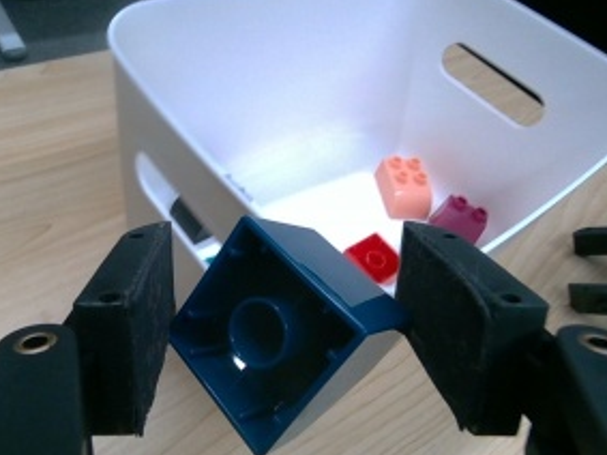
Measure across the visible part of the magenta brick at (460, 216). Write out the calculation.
Physical size ~ 3.5 cm
Endpoints: (441, 208), (486, 228)
Size in pixels = sqrt((486 - 441)**2 + (228 - 208)**2) = 49 px
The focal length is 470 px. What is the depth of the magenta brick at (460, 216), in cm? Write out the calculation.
Distance = focal length * physical size / size in pixels = 470 * 3.5 / 49 = 33.6 cm
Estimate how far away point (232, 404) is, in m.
0.082
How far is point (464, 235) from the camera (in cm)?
33.5
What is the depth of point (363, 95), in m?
0.379
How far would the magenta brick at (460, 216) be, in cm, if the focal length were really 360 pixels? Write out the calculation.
Distance = focal length * physical size / size in pixels = 360 * 3.5 / 49 = 25.7 cm
